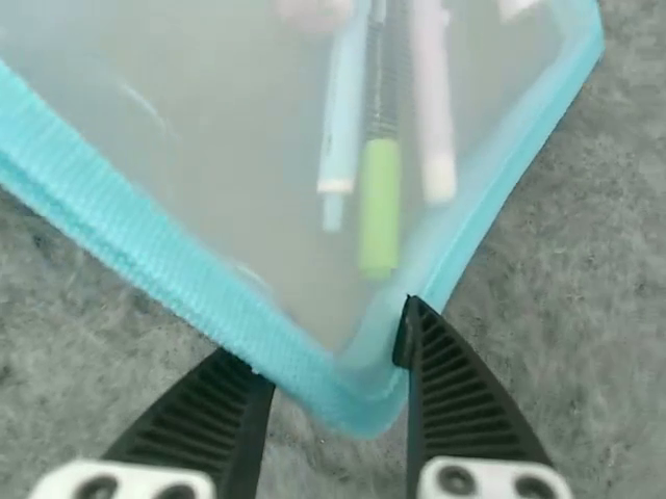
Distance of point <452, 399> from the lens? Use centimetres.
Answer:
9 cm
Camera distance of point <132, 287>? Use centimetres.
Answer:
17 cm
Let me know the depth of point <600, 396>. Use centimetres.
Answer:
20 cm
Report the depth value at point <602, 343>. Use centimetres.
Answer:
20 cm
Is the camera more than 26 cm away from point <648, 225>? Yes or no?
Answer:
no
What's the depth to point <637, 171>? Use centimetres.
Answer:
21 cm
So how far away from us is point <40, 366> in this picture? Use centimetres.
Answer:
16 cm
